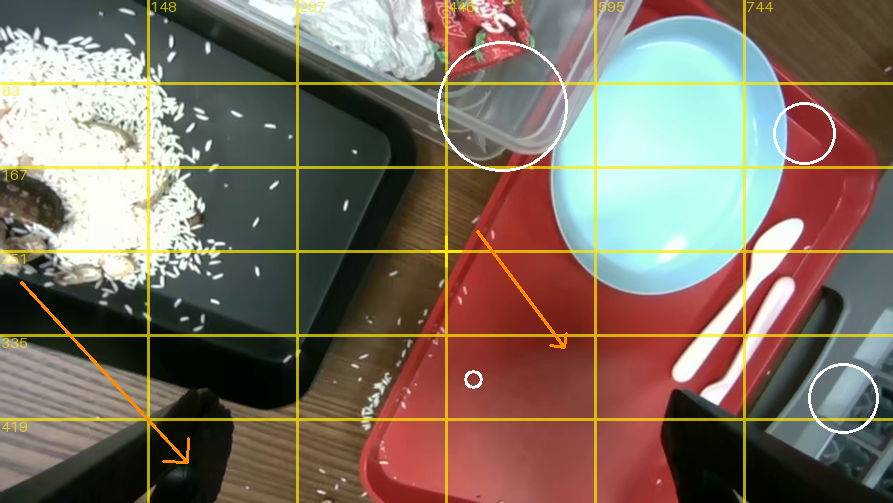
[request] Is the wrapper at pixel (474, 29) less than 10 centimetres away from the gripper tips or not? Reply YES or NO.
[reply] NO
